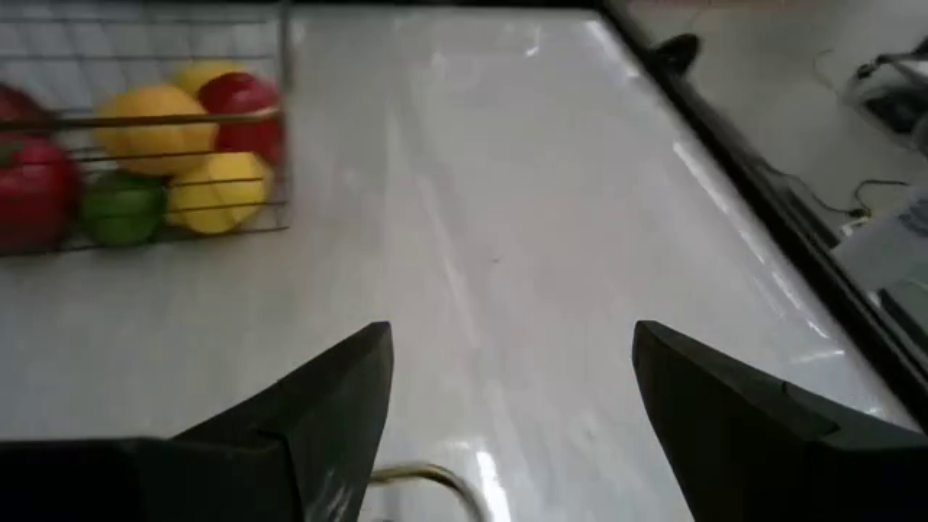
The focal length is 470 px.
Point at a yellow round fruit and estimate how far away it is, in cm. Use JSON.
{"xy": [218, 193], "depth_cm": 32.2}
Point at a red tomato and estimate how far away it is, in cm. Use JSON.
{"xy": [237, 93], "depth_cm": 35.0}
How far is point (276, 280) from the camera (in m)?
0.331
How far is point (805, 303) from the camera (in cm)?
38.6
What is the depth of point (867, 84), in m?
2.778
